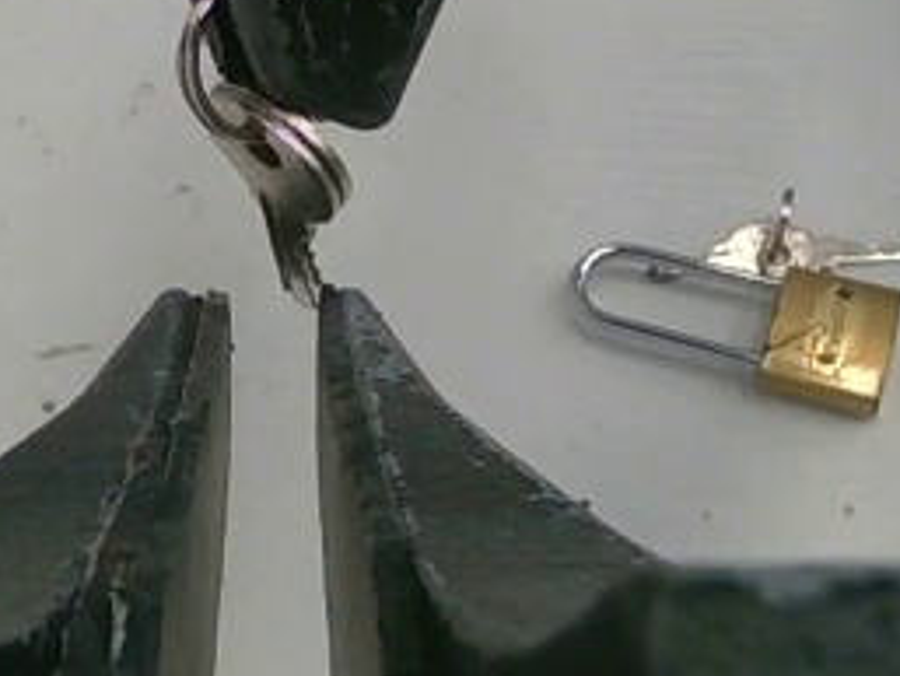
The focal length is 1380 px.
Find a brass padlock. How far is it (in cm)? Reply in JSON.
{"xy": [831, 338], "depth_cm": 30.5}
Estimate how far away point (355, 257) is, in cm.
36.0
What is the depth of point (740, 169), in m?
0.349
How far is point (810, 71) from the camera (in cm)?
36.3
